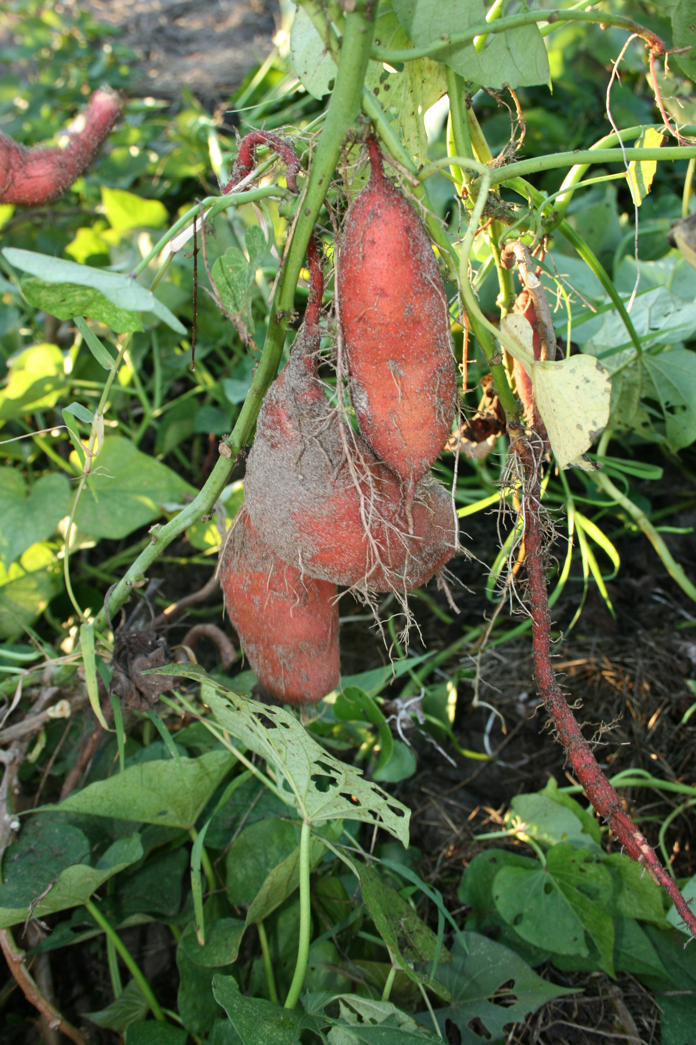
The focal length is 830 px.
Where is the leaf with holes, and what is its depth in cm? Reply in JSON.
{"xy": [300, 760], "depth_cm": 37.5}
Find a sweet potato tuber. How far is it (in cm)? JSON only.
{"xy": [394, 330], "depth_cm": 33.3}
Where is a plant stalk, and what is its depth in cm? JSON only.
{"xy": [302, 916], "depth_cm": 36.8}
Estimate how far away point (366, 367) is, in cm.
34.0
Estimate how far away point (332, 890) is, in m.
0.443
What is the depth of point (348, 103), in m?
0.294
